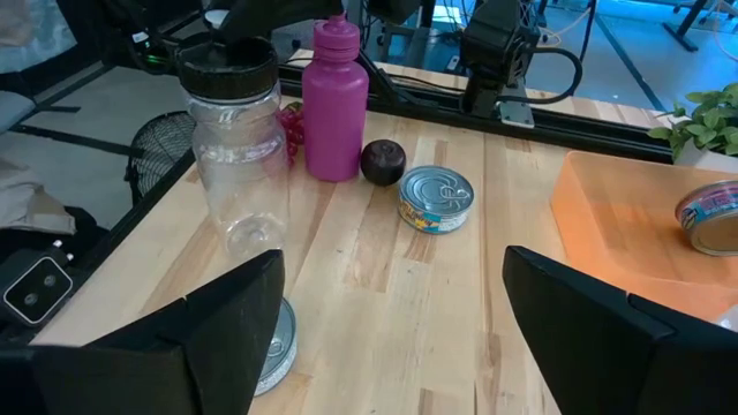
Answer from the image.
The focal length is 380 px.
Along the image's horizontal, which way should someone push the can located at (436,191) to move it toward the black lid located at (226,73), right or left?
left
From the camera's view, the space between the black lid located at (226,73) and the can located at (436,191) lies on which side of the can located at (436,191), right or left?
left
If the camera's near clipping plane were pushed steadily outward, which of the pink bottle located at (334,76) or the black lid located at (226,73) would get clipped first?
the black lid
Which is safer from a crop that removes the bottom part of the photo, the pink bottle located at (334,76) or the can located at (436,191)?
the pink bottle
